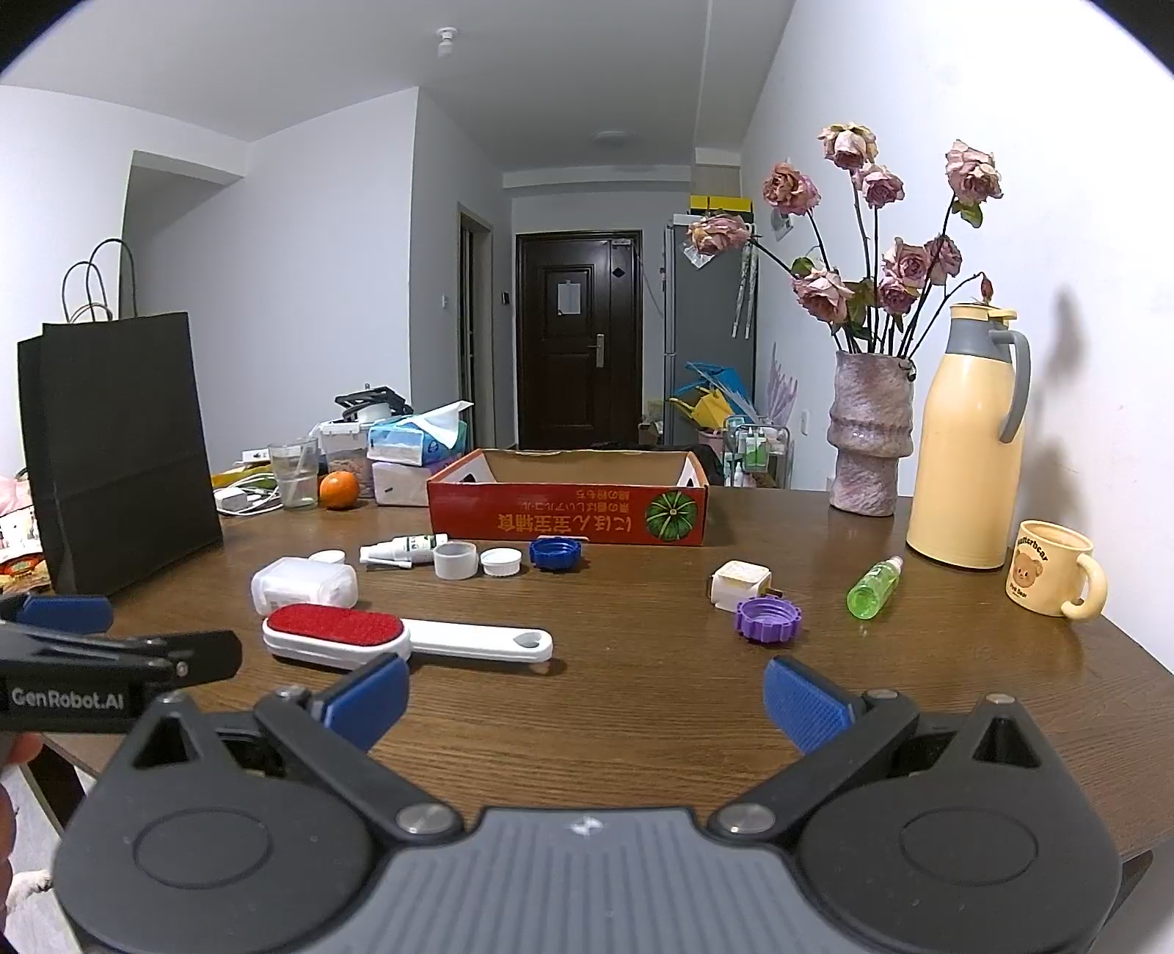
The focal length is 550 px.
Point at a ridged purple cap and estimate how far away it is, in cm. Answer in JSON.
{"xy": [764, 617], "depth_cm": 41.0}
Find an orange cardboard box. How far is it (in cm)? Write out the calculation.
Location: (491, 494)
Opposite edges: (427, 494), (706, 498)
Size in the image = sqrt((706 - 427)^2 + (498 - 494)^2) = 279 px
Actual size ≈ 32.0 cm
Distance from the camera = focal length * actual size / size in the image = 550 * 32.0 / 279 = 63.1 cm
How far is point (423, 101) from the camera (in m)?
2.435
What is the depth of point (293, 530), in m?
0.681
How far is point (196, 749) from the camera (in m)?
0.061
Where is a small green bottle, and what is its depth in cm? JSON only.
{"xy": [866, 597], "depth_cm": 44.2}
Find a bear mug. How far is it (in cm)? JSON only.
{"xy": [1054, 561], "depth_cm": 39.6}
